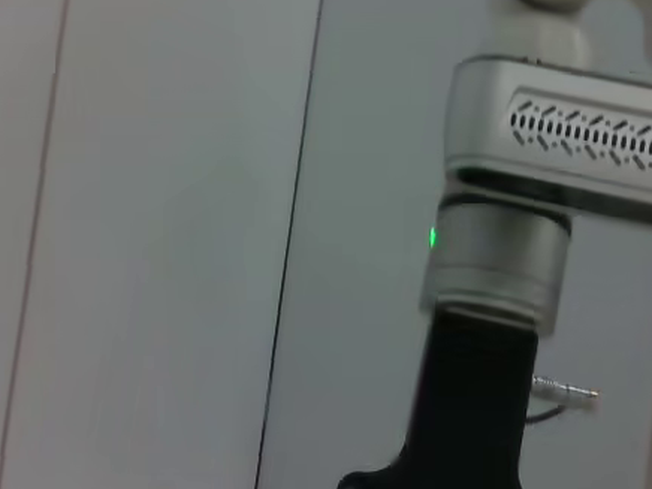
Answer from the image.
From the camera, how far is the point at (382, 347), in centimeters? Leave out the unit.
95
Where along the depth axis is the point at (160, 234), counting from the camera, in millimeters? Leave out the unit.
757
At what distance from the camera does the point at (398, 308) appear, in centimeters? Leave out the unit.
94
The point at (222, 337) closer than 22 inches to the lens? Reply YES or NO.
NO
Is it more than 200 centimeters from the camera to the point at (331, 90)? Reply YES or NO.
NO
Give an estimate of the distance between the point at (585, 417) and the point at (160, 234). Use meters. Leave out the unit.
0.44
